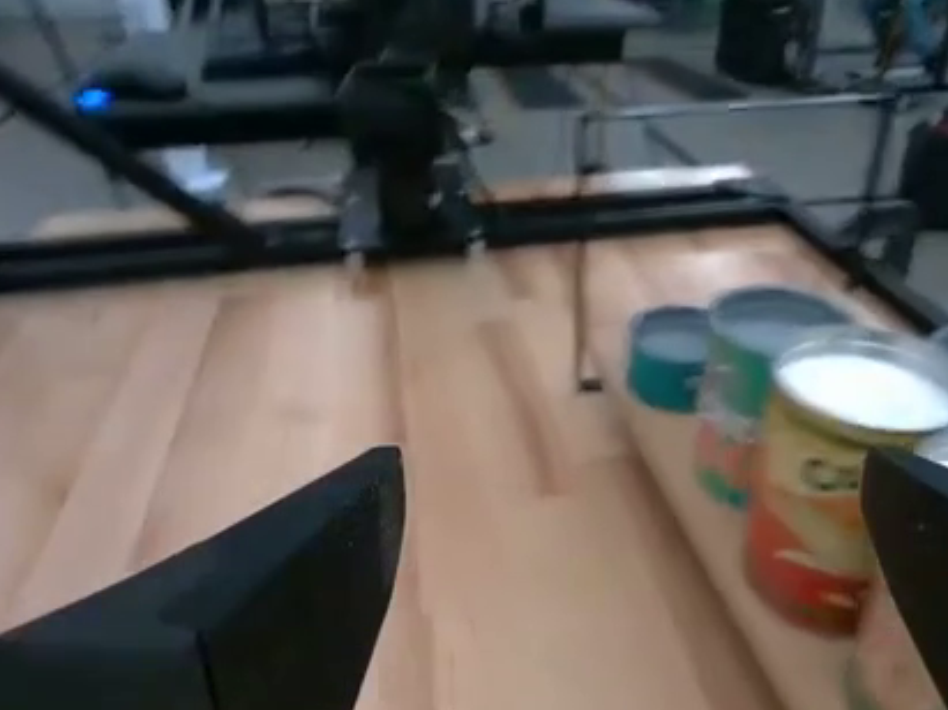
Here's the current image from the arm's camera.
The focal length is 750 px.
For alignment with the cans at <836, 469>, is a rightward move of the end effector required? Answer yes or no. Yes.
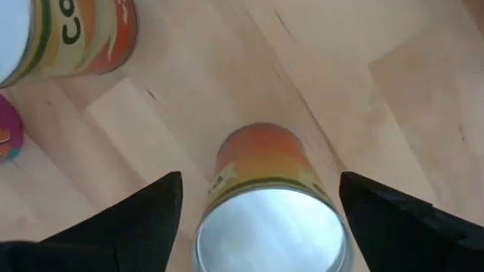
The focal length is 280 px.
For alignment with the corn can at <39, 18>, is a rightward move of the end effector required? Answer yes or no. No.
